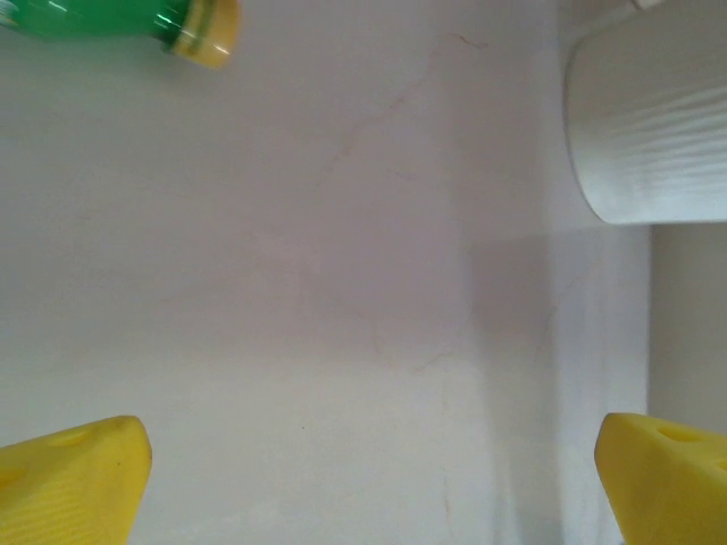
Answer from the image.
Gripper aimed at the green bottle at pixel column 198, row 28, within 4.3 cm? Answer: No
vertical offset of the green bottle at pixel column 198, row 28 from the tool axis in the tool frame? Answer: 8.2 cm up
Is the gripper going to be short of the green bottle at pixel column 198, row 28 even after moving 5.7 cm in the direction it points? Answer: Yes
